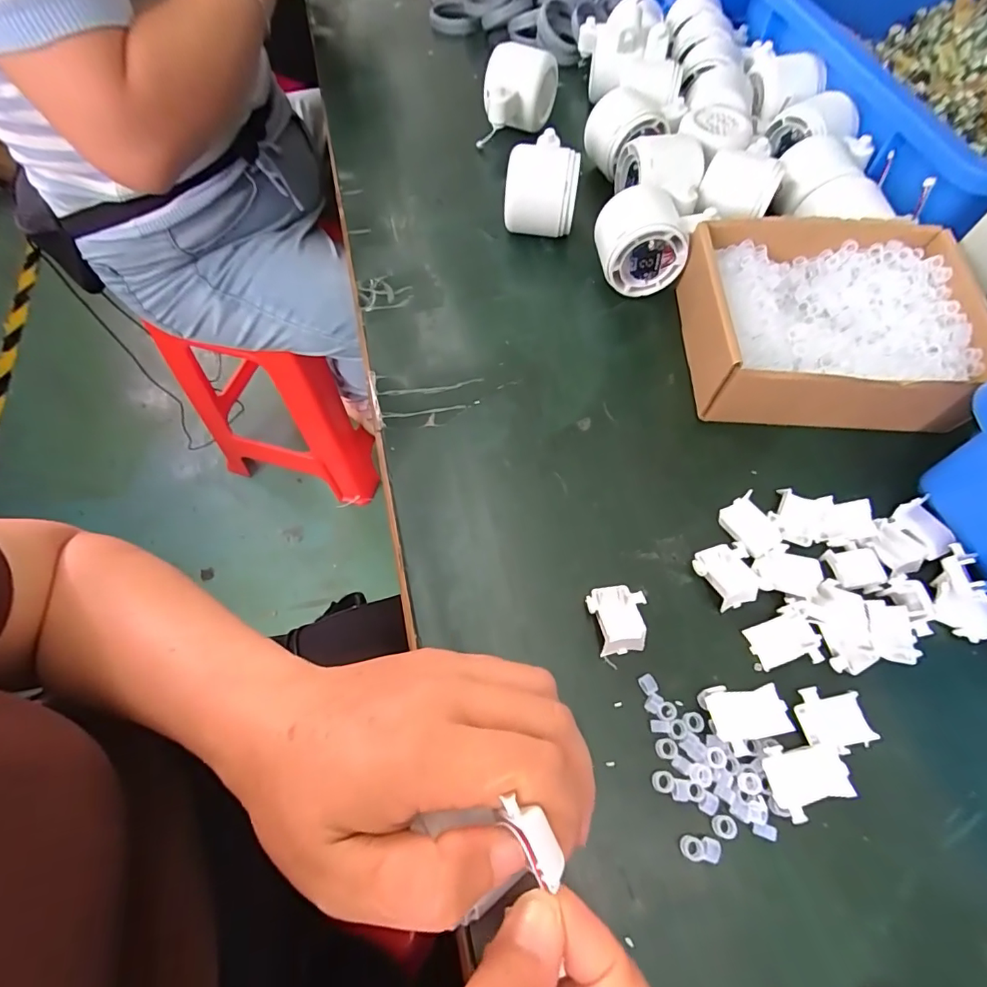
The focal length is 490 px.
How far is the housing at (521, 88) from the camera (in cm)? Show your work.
Edges: (549, 52), (478, 148)
Real span ≈ 10.7 cm
Span in pixels = √((549 - 478)² + (148 - 52)²) = 119 px
Distance from the camera = focal length × real span / span in pixels = 490 × 10.7 / 119 = 44.1 cm
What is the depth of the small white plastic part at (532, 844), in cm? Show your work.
Edges: (502, 796), (559, 889)
Real span ≈ 3.4 cm
Span in pixels = √((559 - 502)² + (889 - 796)²) = 109 px
Distance from the camera = focal length × real span / span in pixels = 490 × 3.4 / 109 = 15.3 cm
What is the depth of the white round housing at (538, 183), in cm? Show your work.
Edges: (549, 127), (536, 236)
Real span ≈ 8.7 cm
Span in pixels = √((549 - 536)² + (236 - 127)²) = 110 px
Distance from the camera = focal length × real span / span in pixels = 490 × 8.7 / 110 = 38.8 cm
